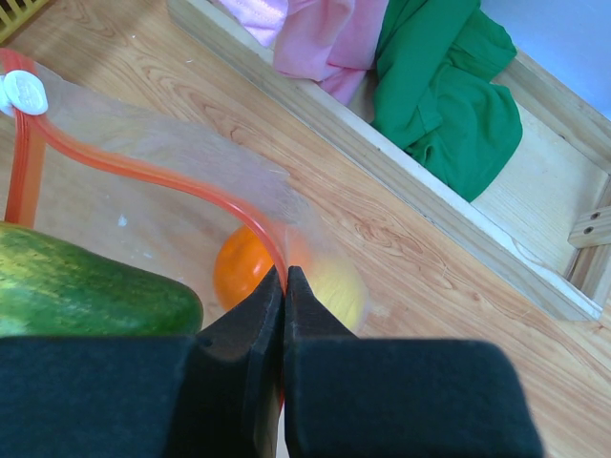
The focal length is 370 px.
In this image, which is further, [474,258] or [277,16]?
[474,258]

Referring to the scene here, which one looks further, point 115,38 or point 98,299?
point 115,38

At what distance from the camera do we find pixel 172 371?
0.031 m

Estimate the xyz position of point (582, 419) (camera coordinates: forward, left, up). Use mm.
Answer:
(412, -313, -216)

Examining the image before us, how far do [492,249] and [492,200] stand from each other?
0.260ft

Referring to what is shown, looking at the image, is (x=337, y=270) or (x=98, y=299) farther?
(x=337, y=270)

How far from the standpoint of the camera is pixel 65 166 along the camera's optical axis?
0.357 metres

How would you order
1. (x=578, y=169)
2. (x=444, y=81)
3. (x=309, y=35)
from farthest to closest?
(x=578, y=169)
(x=444, y=81)
(x=309, y=35)

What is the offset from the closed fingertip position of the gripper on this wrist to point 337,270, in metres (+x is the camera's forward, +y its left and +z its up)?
(0.235, -0.042, -0.026)

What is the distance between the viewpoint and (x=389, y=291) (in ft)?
1.305

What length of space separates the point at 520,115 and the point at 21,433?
57.1cm

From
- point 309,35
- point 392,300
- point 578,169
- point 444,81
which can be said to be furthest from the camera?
point 578,169

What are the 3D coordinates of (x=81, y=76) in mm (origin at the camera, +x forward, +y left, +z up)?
(380, 229, 155)

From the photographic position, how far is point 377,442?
0.028 metres

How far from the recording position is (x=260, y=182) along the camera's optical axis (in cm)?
39.1

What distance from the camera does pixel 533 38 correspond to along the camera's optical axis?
1.641 ft

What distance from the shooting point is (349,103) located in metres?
0.428

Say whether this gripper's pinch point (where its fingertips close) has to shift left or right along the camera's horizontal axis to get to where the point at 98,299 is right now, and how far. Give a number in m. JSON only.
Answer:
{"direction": "left", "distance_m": 0.058}

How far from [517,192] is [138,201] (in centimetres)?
43.8

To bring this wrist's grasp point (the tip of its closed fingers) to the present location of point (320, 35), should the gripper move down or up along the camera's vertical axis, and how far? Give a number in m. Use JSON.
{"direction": "up", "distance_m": 0.172}

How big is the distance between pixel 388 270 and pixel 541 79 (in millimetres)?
305

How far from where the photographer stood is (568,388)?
416 millimetres

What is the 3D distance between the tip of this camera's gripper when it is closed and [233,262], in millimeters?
159

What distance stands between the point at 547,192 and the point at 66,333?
1.728 feet

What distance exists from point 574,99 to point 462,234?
0.233 m

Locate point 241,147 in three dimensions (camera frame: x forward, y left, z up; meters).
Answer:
(0.399, 0.066, 0.085)

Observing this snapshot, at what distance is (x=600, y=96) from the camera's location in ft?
1.704
